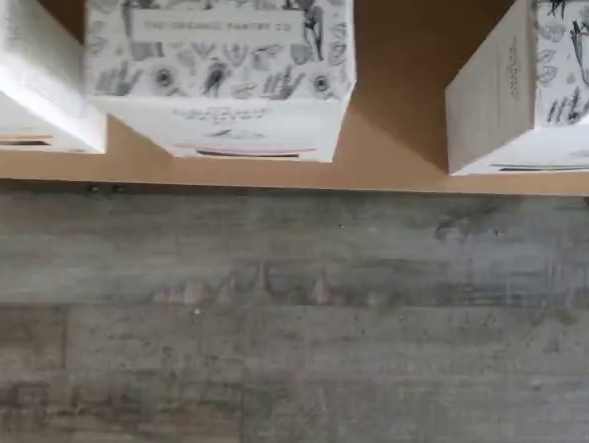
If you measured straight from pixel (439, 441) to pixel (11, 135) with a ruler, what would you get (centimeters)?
40.1 centimeters
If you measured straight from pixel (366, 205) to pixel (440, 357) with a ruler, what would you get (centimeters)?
14.3 centimeters
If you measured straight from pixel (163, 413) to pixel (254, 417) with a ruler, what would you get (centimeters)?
7.7 centimeters
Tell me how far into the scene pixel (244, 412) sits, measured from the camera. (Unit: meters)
0.510 meters
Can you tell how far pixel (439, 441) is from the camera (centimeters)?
50.4 centimeters
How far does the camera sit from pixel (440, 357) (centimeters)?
51.0 centimeters
